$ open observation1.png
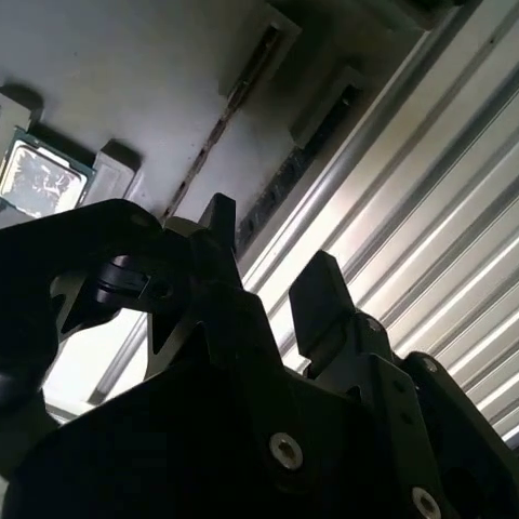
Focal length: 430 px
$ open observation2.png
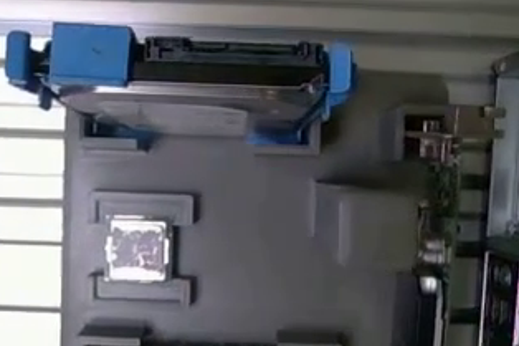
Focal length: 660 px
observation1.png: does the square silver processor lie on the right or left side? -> Left
